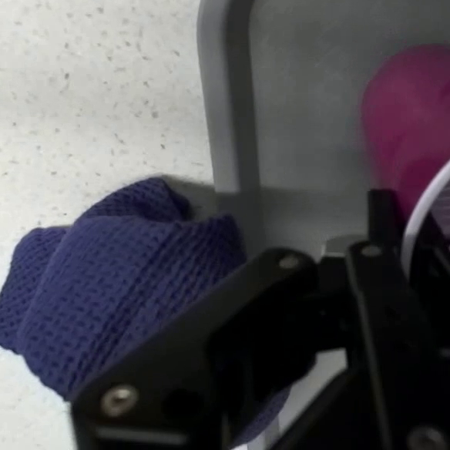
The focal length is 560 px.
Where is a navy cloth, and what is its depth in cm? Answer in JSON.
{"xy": [107, 275], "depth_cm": 21.3}
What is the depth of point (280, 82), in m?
0.25
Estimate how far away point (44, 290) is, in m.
0.22
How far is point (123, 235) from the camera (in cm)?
21.3
